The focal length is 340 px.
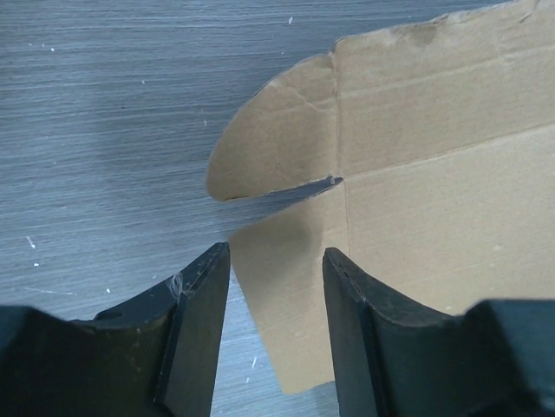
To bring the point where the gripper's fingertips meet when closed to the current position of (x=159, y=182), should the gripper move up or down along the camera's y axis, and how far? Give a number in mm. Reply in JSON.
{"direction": "up", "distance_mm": 39}

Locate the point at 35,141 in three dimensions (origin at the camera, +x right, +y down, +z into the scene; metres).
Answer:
(-0.181, -0.051, 0.251)

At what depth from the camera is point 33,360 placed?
0.037m

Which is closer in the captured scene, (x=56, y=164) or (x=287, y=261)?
(x=287, y=261)

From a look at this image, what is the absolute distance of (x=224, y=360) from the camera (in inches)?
11.60

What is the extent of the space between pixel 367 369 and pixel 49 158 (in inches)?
10.75

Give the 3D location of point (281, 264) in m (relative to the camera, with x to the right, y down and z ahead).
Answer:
(0.002, 0.027, 0.167)

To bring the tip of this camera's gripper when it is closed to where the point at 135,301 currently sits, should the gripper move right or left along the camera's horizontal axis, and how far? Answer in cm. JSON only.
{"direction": "left", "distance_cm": 3.4}

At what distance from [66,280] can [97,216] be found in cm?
5.5

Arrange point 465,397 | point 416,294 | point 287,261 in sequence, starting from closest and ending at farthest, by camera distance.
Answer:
point 465,397 → point 287,261 → point 416,294

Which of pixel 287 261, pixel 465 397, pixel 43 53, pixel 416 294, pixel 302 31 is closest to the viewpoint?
pixel 465 397

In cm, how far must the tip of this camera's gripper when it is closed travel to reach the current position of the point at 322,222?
2.6

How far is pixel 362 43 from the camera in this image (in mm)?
114

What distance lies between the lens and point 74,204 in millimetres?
260

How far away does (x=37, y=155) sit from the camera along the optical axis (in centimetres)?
25.2

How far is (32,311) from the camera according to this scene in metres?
0.037

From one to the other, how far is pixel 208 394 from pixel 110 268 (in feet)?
0.643

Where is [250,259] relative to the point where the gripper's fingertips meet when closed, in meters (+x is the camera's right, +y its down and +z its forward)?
(-0.011, 0.006, 0.012)

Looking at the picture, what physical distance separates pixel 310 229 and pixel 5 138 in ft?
0.792

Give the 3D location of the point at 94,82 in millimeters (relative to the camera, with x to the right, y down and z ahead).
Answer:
(-139, -97, 256)

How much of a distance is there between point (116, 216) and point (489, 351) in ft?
0.903

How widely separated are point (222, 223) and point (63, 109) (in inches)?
5.82

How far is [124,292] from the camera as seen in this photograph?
27.3 cm

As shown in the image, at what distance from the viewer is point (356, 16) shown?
0.967ft

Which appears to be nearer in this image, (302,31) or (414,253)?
(414,253)

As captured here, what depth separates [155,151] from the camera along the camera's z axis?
0.269 meters
